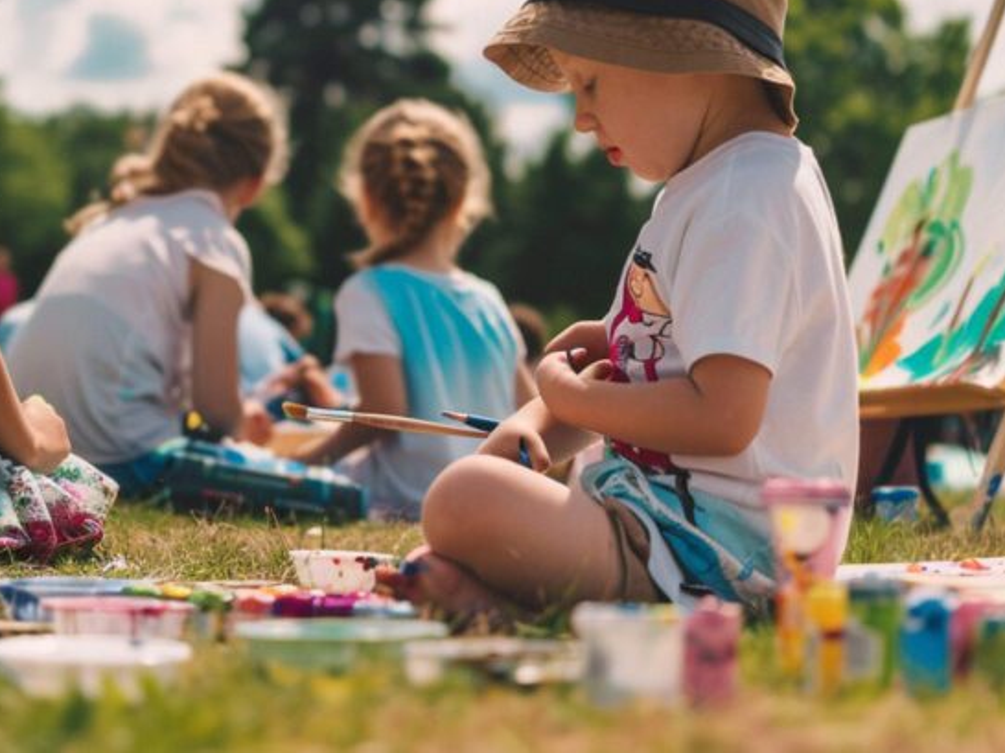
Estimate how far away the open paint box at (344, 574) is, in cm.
313.5
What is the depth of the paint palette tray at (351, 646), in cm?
213.7
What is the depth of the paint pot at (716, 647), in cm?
193.5
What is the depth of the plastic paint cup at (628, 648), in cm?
192.8
